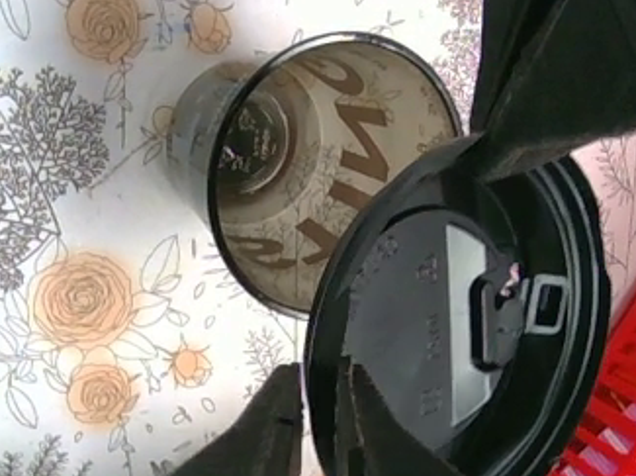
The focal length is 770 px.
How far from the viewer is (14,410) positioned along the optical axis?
302mm

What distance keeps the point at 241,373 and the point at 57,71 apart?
0.149 m

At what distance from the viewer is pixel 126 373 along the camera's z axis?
12.56 inches

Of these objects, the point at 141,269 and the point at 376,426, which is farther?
the point at 141,269

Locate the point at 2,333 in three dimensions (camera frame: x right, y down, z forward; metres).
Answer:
(-0.120, 0.037, 0.293)

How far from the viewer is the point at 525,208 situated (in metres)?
0.182

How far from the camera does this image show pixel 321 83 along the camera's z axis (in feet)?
0.973

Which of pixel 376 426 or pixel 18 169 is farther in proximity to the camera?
pixel 18 169

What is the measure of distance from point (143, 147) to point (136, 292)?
5.9cm

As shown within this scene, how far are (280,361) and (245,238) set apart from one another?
86 mm

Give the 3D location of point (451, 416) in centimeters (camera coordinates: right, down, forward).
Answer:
(3.2, 4.3, 18.2)

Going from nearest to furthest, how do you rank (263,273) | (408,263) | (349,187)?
(408,263), (263,273), (349,187)

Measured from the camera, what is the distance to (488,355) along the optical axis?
0.596 ft

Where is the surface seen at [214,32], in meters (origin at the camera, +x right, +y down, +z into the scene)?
(-0.040, -0.079, 0.301)

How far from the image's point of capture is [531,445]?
0.608 ft

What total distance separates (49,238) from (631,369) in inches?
12.10

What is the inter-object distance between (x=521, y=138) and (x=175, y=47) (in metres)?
0.190

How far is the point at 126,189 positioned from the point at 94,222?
18mm

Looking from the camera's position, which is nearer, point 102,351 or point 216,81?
point 216,81

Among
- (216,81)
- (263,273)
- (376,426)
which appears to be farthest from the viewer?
(216,81)

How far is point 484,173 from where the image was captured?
16.4 cm

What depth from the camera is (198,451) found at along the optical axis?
9.6 cm

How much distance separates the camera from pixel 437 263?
17.2cm
